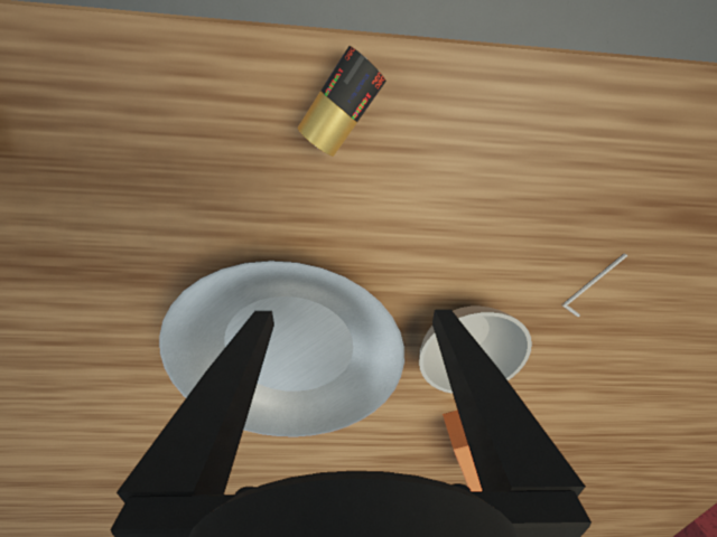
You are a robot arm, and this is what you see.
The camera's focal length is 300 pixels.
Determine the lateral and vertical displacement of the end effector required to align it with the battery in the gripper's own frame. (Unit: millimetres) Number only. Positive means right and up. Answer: (-5, 71)
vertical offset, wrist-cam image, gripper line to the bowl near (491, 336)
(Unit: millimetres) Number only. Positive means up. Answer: -115
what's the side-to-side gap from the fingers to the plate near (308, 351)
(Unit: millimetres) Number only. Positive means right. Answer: -42
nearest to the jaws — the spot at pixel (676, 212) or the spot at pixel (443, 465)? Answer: spot at pixel (676, 212)
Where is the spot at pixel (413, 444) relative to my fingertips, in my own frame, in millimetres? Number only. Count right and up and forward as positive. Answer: (70, -288, 113)
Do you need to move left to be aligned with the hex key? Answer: No.
